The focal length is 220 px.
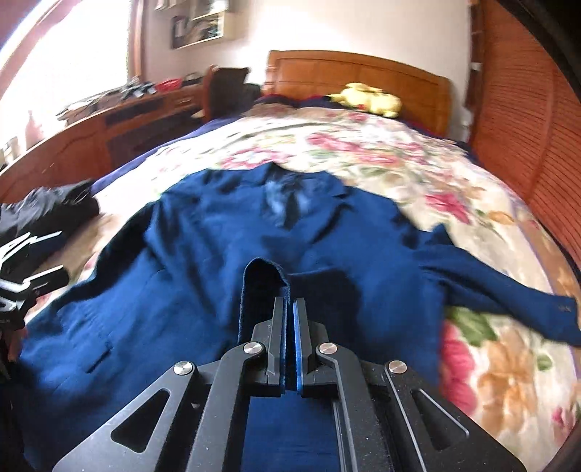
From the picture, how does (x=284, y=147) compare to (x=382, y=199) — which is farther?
(x=284, y=147)

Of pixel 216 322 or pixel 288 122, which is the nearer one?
pixel 216 322

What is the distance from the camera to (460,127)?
112.9cm

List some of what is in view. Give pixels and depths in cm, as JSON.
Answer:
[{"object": "blazer", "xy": [182, 272], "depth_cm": 23.6}, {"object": "bedspread", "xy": [399, 153], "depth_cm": 70.4}]

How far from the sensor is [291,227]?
0.32m

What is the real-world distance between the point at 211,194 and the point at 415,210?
384 mm

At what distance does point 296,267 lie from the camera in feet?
0.85

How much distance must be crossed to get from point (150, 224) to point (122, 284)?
0.11 meters

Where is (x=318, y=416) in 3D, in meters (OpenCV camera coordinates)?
(0.022, 0.123, 0.126)

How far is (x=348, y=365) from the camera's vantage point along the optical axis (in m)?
0.07

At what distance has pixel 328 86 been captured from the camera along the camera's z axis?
1.28 metres

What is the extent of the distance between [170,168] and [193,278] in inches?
17.00

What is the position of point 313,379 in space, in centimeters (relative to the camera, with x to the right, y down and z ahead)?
(0.8, 4.4, 6.5)

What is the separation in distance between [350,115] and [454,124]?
2.875 feet

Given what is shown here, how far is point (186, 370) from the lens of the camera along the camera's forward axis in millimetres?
61

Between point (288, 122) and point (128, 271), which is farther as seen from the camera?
point (288, 122)

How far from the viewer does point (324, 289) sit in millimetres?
213

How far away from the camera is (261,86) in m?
1.45
